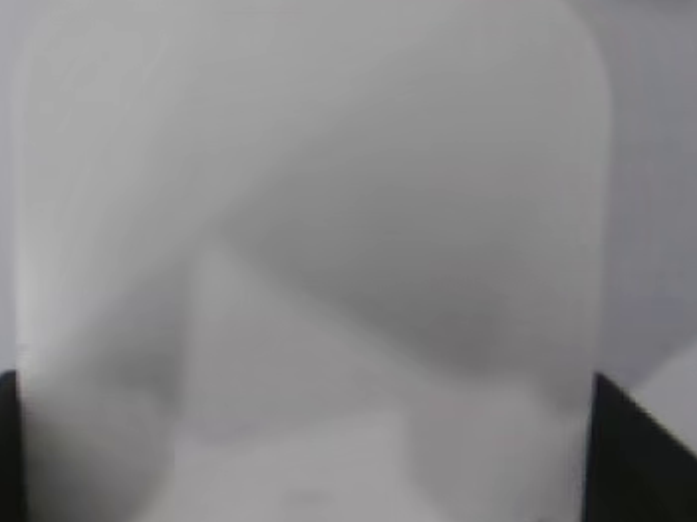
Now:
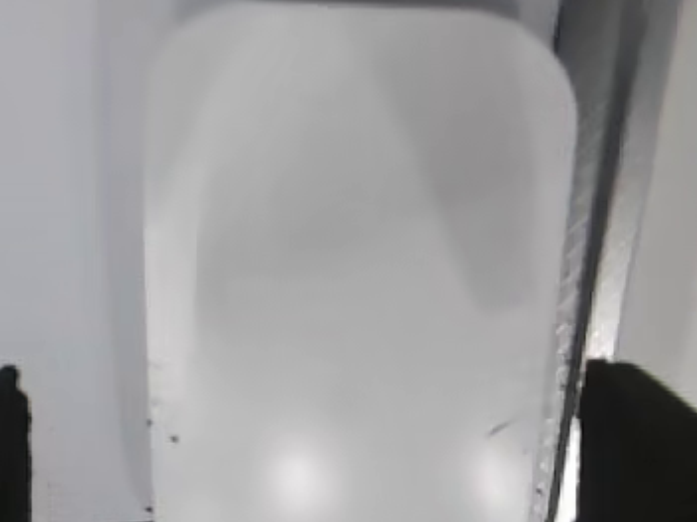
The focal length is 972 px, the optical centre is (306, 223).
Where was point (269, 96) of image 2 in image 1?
out of view
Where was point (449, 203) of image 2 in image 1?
out of view
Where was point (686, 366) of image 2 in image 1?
out of view
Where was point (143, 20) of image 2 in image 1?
out of view
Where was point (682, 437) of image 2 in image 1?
on the gripper
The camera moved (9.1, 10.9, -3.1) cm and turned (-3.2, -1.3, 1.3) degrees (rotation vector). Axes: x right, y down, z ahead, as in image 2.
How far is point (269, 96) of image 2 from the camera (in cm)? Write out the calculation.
Match in image 1: out of view, so can't triangulate
Depth by eye ≈ 14.9 cm
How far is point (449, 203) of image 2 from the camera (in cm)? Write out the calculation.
Match in image 1: out of view, so can't triangulate
Depth by eye ≈ 15.1 cm
